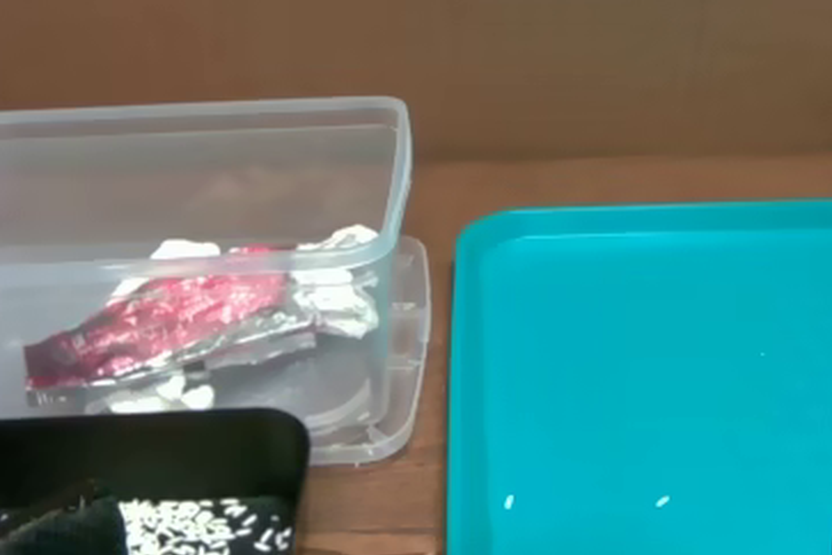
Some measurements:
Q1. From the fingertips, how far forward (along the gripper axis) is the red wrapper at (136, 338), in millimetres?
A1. 198

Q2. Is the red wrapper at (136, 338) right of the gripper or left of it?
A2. left

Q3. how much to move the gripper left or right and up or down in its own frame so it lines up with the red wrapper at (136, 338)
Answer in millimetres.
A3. 147 to the left, 98 down

